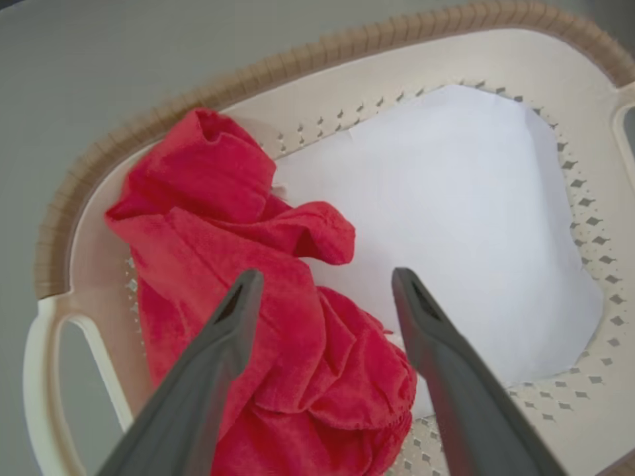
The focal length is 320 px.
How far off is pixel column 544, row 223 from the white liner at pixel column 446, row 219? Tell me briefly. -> Roughly 0.067 metres in a straight line.
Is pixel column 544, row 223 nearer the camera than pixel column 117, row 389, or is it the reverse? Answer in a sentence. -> Pixel column 117, row 389 is closer.
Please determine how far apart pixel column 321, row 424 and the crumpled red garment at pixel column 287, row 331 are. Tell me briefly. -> Around 0.048 metres.
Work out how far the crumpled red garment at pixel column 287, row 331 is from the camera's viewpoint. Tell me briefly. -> About 0.140 metres.
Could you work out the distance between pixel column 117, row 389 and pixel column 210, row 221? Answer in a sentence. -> My estimate is 0.091 metres.
